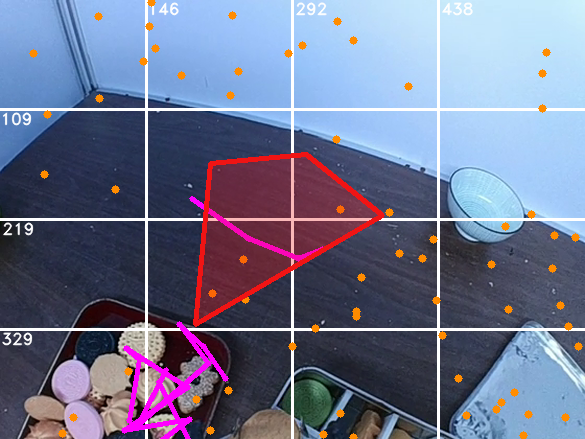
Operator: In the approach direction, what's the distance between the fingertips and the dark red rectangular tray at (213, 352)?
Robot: 194 mm
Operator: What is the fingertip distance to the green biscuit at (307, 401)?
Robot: 194 mm
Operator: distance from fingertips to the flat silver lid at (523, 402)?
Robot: 361 mm
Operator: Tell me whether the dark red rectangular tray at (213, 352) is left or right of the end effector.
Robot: left
